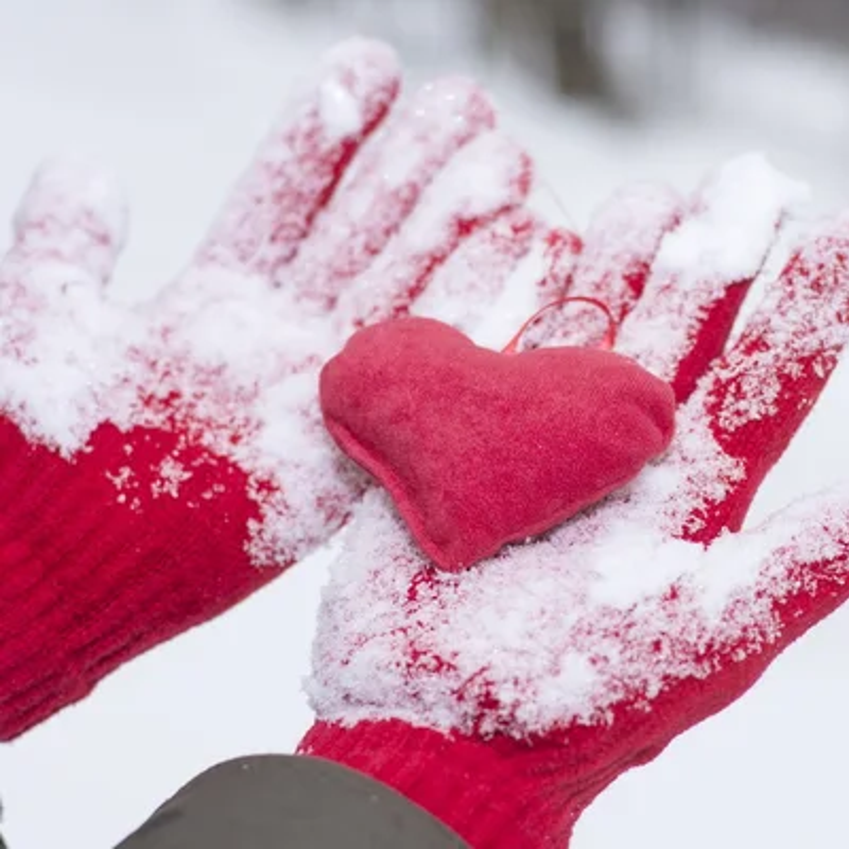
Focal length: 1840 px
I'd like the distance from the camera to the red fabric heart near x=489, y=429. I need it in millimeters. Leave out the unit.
425
